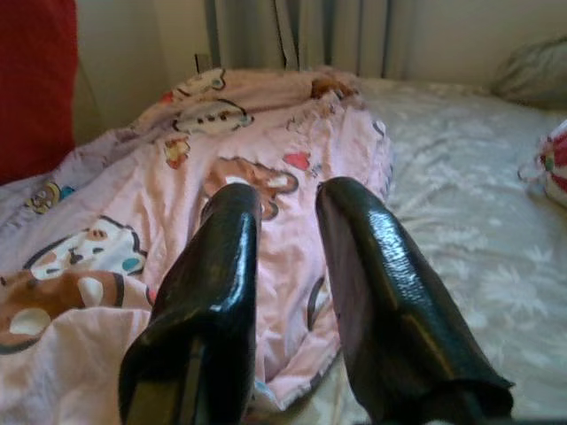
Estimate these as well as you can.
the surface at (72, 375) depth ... 376 millimeters.
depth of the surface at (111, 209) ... 637 millimeters.
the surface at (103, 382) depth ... 371 millimeters.
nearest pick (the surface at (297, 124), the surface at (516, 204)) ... The surface at (516, 204).
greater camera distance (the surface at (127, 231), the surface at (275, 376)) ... The surface at (127, 231).
